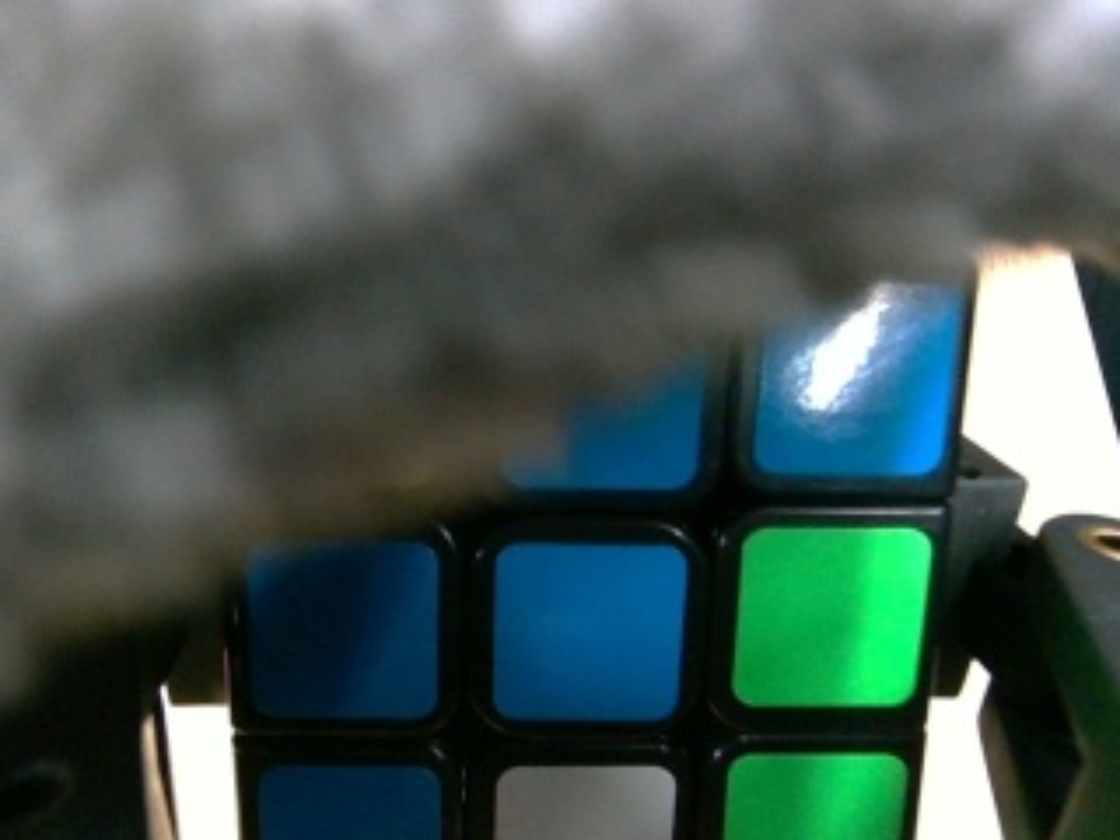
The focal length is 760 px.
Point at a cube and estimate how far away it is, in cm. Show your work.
Position in the image: (589, 614)
Edge pixels: (495, 633), (684, 633)
Size in pixels = 684 - 495 = 189 px
Real size ~ 1.7 cm
Depth = focal length * real size / size in pixels = 760 * 1.7 / 189 = 6.8 cm
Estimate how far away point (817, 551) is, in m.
0.067
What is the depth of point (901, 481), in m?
0.066
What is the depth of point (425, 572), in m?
0.067
